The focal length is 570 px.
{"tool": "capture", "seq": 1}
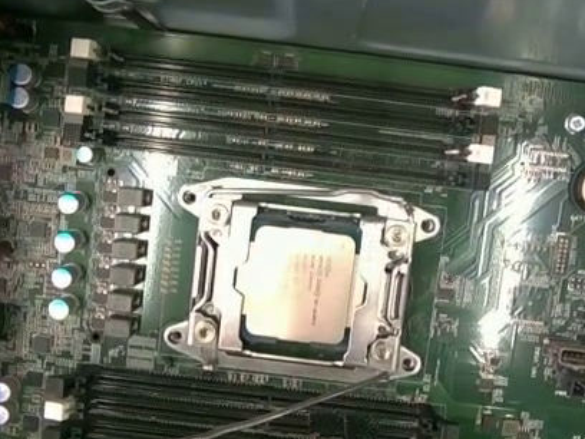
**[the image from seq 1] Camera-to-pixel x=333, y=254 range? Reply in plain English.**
From where the picture was taken, pixel x=333, y=254 is about 22.1cm away.

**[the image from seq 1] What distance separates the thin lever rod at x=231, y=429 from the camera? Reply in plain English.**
The z-distance from the camera to the thin lever rod at x=231, y=429 is 23.1cm.

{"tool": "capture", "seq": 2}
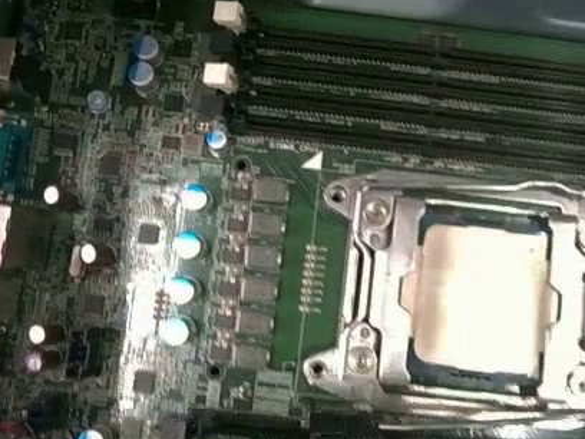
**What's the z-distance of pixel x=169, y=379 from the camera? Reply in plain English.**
Pixel x=169, y=379 sits 18.2cm from the camera.

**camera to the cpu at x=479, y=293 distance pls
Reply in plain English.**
The camera sees the cpu at x=479, y=293 at a depth of 17.6cm.

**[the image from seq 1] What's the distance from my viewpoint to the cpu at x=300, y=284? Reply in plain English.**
The camera is separated from the cpu at x=300, y=284 by 22.2cm.

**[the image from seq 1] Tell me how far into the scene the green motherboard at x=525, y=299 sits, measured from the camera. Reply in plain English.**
The camera sees the green motherboard at x=525, y=299 at a depth of 22.8cm.

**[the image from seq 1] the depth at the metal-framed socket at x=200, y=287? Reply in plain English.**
The metal-framed socket at x=200, y=287 sits 22.7cm from the camera.

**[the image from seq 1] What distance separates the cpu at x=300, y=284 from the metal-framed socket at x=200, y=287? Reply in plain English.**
Taking depth into account, the cpu at x=300, y=284 and the metal-framed socket at x=200, y=287 are 4.0cm apart.

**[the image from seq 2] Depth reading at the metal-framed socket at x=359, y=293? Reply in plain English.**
The depth at the metal-framed socket at x=359, y=293 is 18.1cm.

